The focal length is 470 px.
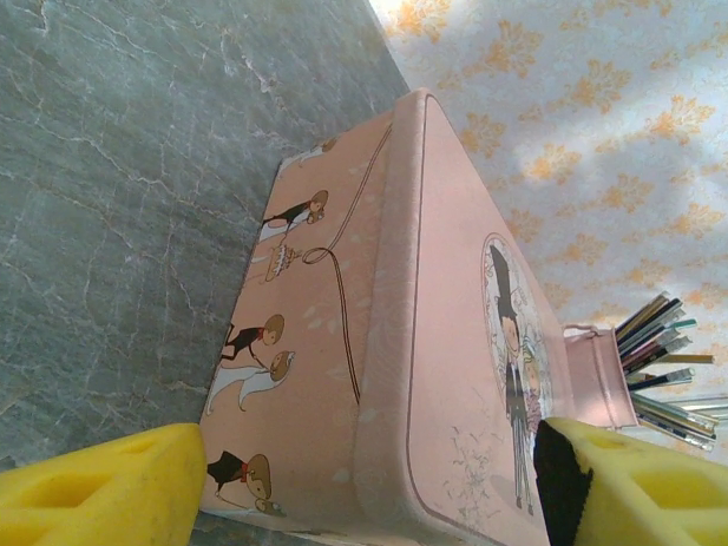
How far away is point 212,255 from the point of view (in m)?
0.189

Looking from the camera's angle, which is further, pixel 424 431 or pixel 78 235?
pixel 78 235

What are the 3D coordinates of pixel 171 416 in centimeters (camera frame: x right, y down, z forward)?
(-6.5, 4.9, 15.6)

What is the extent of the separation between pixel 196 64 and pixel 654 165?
494 millimetres

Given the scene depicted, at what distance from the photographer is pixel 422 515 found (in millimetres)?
109

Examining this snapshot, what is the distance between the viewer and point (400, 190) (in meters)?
0.167

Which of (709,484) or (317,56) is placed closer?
(709,484)

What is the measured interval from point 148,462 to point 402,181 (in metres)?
0.127

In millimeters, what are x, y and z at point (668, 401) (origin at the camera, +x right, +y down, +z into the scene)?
(534, 225, 807)

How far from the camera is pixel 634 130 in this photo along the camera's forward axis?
481 millimetres

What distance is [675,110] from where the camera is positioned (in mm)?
459

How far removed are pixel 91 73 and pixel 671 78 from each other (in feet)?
1.613

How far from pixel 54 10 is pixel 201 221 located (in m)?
0.085

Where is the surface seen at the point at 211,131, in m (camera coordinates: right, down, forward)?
(-0.068, -0.063, 0.205)

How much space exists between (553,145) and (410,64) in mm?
182

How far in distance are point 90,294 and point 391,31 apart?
0.405 metres

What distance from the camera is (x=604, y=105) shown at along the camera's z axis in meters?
0.468

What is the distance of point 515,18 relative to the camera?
0.424 meters

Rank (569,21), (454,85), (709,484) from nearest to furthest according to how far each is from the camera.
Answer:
(709,484) < (569,21) < (454,85)

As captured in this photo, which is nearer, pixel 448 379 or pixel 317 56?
pixel 448 379

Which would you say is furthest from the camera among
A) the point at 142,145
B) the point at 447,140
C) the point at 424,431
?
the point at 447,140

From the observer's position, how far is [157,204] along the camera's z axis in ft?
0.564

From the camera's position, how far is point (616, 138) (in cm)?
49.1
